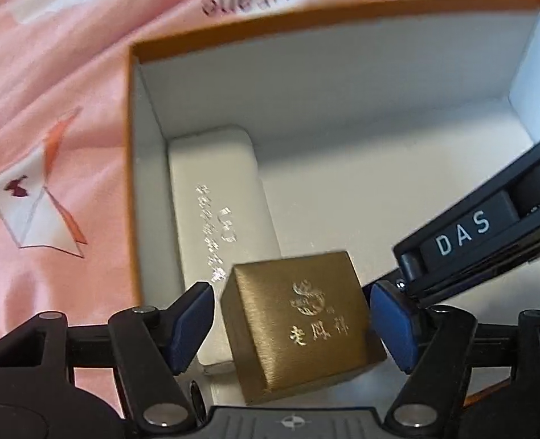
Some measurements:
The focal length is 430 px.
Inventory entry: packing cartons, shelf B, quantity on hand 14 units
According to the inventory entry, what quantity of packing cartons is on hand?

14 units

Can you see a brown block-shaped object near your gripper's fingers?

Yes, a brown block-shaped object is near the gripper's fingers.

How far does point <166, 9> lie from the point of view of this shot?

34.1 centimetres

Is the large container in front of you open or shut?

It is open, so its inside can be seen.

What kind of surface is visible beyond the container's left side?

A pink patterned fabric is visible there.

